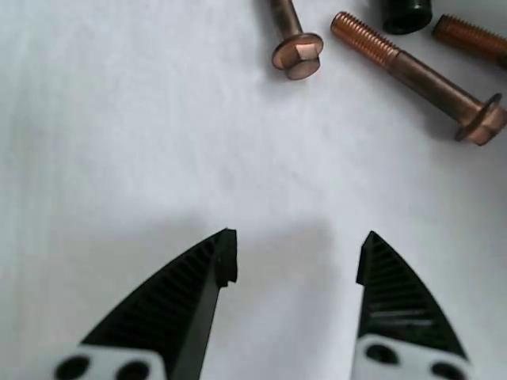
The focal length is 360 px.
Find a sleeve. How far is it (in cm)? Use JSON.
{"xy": [405, 13], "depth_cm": 13.1}
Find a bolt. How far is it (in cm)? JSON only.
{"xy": [295, 49], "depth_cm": 13.5}
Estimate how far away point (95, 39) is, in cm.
15.3
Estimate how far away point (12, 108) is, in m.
0.152
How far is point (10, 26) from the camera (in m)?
0.158
